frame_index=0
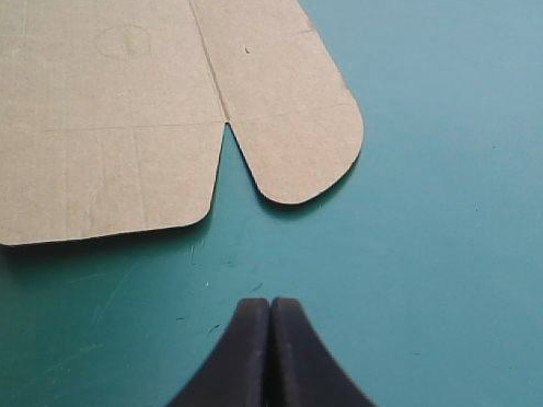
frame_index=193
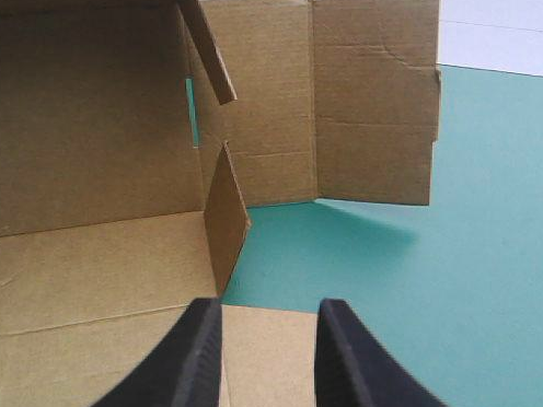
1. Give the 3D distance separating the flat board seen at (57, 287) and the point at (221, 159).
About 6.4 inches.
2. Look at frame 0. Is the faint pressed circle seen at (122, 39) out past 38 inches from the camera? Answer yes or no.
No.
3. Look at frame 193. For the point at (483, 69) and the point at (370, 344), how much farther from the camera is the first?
About 21.9 inches.
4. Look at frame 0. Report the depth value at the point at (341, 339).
About 11.2 inches.
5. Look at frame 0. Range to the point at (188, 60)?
About 17.2 inches.
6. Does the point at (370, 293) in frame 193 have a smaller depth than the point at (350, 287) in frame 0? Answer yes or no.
No.
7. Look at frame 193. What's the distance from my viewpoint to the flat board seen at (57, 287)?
About 16.7 inches.
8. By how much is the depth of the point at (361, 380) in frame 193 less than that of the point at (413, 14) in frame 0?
16.4 inches.
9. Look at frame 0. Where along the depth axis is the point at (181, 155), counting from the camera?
About 14.2 inches.
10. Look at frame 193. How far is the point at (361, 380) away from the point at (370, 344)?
About 0.5 inches.
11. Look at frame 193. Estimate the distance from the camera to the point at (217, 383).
About 4.5 inches.
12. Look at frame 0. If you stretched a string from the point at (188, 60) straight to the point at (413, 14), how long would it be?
About 8.6 inches.
